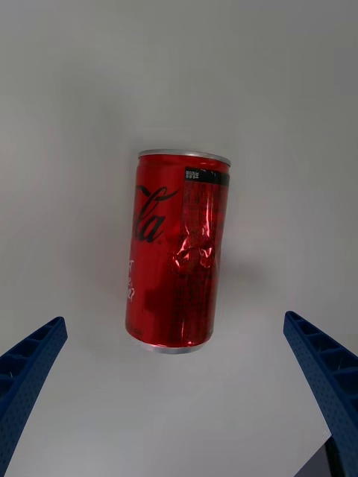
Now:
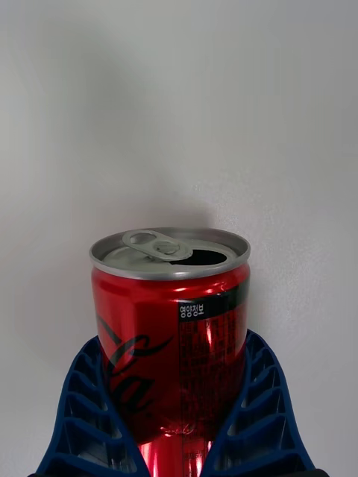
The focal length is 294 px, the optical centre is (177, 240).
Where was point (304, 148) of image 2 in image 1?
[261, 79]
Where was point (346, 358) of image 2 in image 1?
[298, 235]
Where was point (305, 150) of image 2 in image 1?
[262, 81]
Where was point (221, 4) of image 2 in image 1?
out of view
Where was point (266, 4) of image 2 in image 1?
out of view
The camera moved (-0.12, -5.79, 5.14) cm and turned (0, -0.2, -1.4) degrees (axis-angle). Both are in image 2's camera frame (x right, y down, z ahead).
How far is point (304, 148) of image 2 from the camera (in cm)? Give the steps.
Match in image 1: (261, 79)
Lens distortion: small
With the camera's turn undone = (261, 79) rotated by (0, 0.2, 1.4) degrees = (266, 81)
Parallax in y = 81 - 148 = -67 px
Pixels from centre = 81 - 240 = -159 px
Depth = (focal length · move down - pixels from centre · move ahead) / parallax = (294 · (-5.79) - (-159) · 5.14) / (-67) = (-1702.26 - (-817.26)) / (-67) = -885 / (-67) = 13.2 cm
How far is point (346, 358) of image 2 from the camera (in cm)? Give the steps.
Match in image 1: (298, 235)
Lens distortion: small
With the camera's turn undone = (298, 235) rotated by (0, 0.2, 1.4) degrees = (299, 238)
Parallax in y = 238 - 358 = -120 px
Pixels from centre = 238 - 240 = -2 px
Depth = (focal length · move down - pixels from centre · move ahead) / parallax = (294 · (-5.79) - (-2) · 5.14) / (-120) = (-1702.26 - (-10.28)) / (-120) = -1691.98 / (-120) = 14.1 cm
